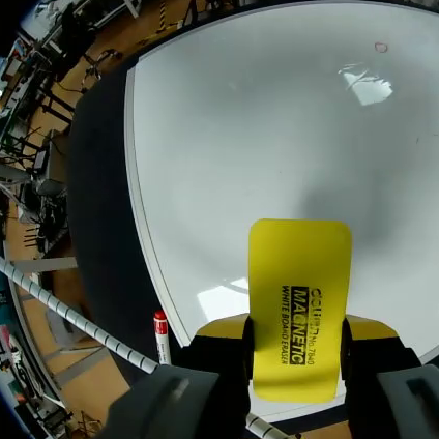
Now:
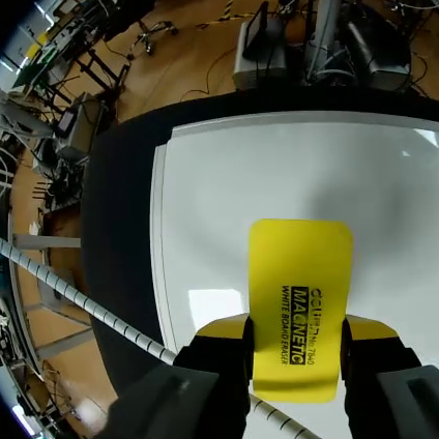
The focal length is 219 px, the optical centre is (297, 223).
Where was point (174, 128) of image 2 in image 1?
[140, 57]
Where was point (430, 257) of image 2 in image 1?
[344, 55]
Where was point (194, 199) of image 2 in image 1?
[156, 77]
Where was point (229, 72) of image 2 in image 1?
hidden
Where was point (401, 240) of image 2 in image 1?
[311, 48]
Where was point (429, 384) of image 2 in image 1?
on the gripper
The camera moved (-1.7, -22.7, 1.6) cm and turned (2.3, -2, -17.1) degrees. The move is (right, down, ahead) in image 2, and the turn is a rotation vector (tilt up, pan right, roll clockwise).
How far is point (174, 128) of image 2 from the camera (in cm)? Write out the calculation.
In image 1: (140, 57)
Lens distortion: too large to triangulate
Depth ≈ 22.0 cm
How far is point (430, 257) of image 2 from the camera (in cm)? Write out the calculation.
In image 1: (344, 55)
Lens distortion: too large to triangulate
Depth ≈ 21.4 cm
